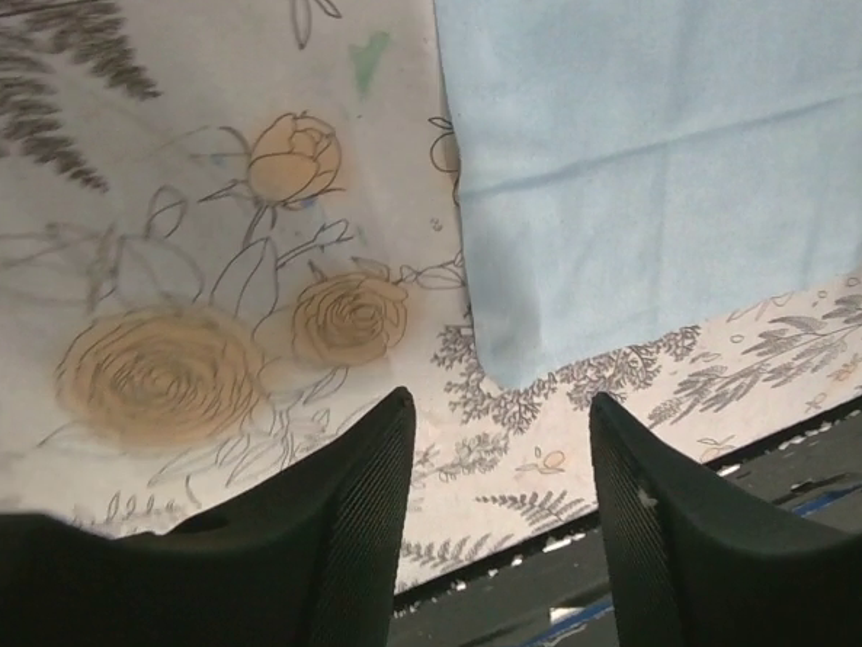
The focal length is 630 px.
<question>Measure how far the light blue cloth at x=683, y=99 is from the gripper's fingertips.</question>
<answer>0.083 m.</answer>
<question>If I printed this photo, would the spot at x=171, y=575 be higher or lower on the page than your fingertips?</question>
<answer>Lower.</answer>
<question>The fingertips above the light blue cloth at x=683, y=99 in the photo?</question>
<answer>No.</answer>
